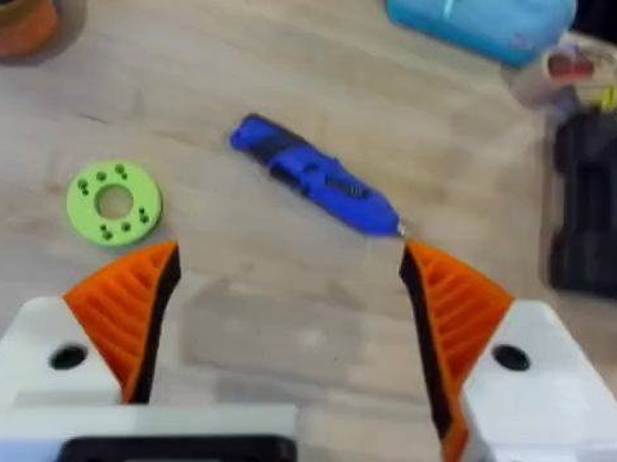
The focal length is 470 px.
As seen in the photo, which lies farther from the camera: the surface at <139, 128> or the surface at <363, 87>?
the surface at <363, 87>

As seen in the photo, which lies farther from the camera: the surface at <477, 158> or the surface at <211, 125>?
the surface at <477, 158>

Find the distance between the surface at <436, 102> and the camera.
approx. 61.7 cm

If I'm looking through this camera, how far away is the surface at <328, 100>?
approx. 57.3 cm

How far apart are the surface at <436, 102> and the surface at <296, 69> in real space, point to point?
approx. 18.8 cm

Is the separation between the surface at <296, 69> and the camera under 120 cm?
yes

